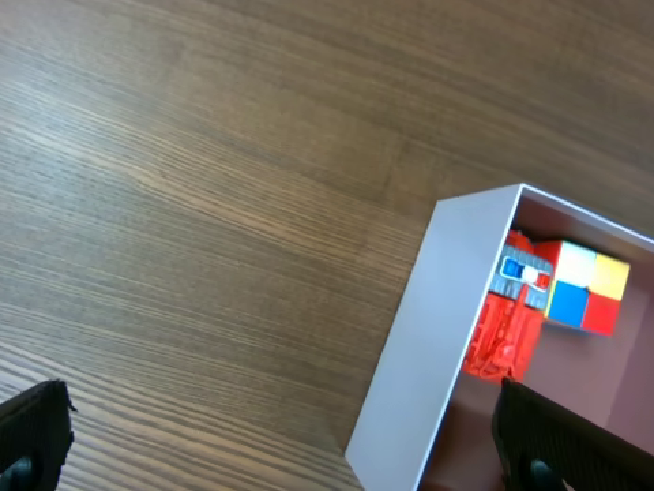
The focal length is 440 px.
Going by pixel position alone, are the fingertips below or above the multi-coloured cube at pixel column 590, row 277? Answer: Below
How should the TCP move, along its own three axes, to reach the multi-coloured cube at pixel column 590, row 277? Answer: Right: 0.189 metres; down: 0.064 metres; forward: 0.164 metres
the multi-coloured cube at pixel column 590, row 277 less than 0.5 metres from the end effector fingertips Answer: Yes
